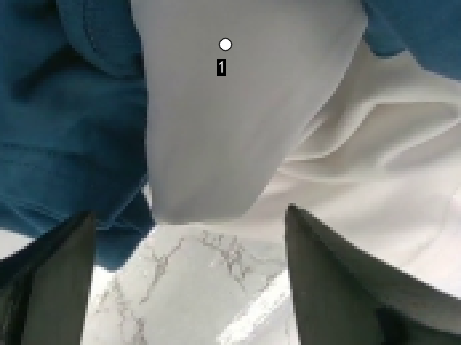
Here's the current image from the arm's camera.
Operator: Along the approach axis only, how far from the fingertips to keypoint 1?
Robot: 0.007 m.
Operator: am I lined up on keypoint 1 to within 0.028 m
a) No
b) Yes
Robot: a
